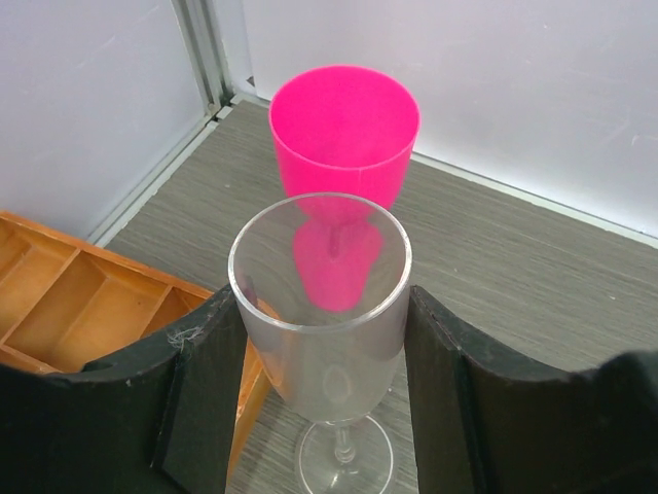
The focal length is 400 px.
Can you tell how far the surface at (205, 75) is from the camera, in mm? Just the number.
470
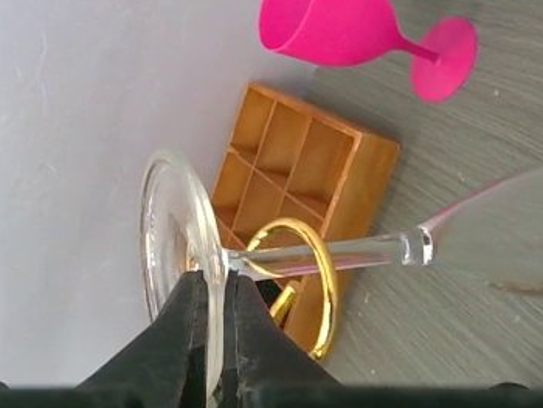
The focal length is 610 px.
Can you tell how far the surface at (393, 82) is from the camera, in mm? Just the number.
599
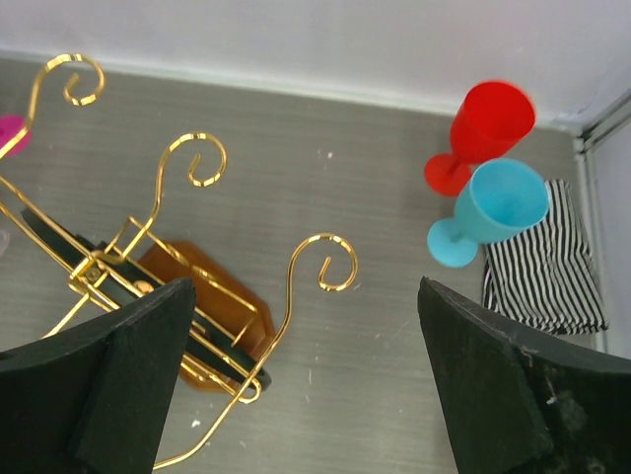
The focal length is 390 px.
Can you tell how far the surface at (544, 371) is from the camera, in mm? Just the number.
70
